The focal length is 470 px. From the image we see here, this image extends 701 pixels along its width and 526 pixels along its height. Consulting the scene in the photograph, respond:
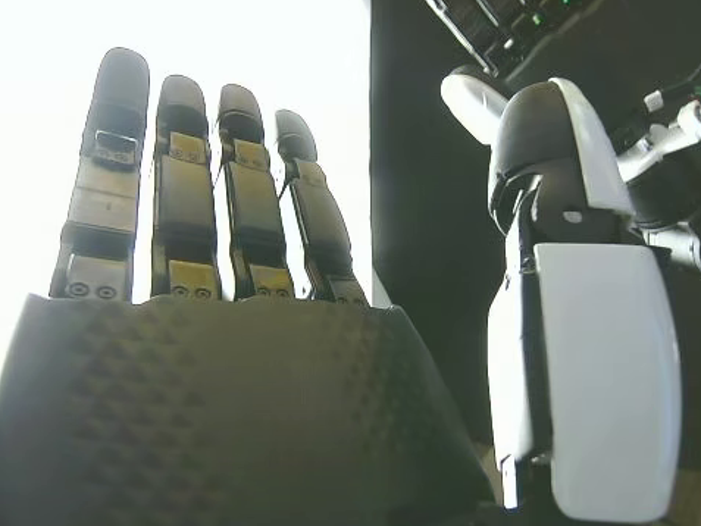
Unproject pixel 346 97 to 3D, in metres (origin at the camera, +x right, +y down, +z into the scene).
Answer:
(-0.005, -0.183, 0.513)

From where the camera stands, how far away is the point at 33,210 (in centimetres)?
34.6

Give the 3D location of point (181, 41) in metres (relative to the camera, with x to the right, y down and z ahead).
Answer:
(-0.146, -0.191, 0.395)

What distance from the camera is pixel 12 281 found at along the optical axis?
0.345m

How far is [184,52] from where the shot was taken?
0.399m

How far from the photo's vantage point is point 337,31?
49.6 cm

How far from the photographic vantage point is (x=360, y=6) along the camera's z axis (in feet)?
1.684

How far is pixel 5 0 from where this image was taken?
313 mm

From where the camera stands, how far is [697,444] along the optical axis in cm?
88.6

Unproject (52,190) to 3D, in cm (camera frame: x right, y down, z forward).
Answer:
(-22.9, -5.6, 35.1)

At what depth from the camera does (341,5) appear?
1.629 feet

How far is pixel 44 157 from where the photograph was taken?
34.5 centimetres

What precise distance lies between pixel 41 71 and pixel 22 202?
0.322 feet
